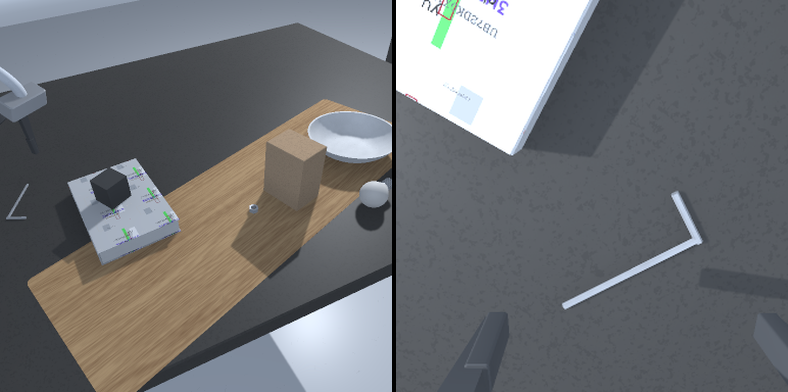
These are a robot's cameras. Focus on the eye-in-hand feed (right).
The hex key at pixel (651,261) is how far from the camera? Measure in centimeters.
19 cm
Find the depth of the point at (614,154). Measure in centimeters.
18 cm
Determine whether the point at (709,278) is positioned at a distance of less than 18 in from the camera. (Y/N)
Y
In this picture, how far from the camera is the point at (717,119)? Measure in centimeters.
18 cm
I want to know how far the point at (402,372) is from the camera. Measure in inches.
8 in
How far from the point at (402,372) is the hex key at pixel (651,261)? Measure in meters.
0.17 m
